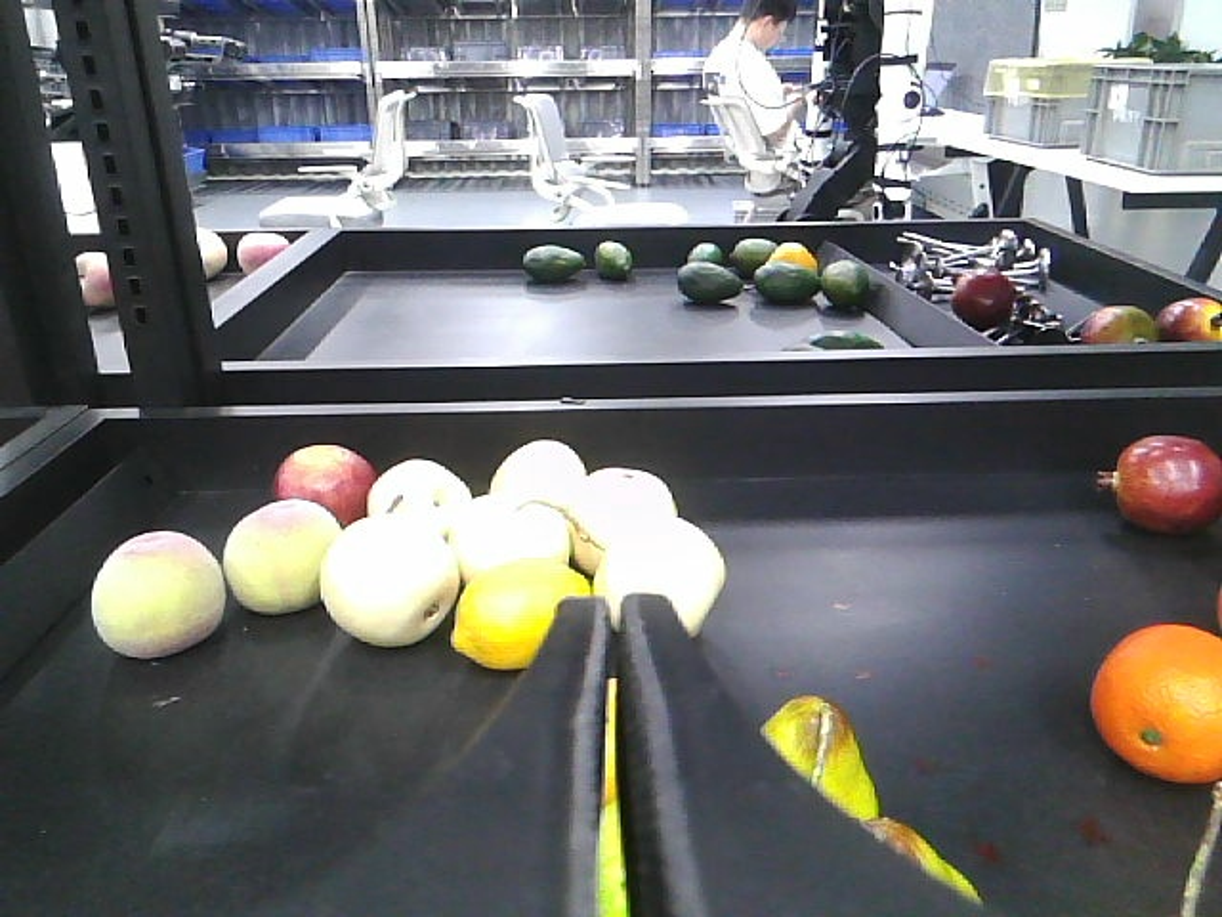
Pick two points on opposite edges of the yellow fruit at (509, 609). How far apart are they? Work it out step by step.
Actual span ≈ 7.7 cm
Edge pixels: (469, 658), (552, 560)
Apparent span = sqrt((552 - 469)^2 + (658 - 560)^2) = 128 px
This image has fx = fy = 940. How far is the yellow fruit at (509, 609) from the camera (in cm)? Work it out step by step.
Distance from the camera = focal length * actual span / apparent span = 940 * 7.7 / 128 = 56.5 cm
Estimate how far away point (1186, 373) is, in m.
0.922
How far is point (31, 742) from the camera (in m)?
0.535
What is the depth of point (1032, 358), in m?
0.917
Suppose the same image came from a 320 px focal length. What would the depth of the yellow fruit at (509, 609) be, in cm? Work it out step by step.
Distance from the camera = focal length * actual span / apparent span = 320 * 7.7 / 128 = 19.2 cm
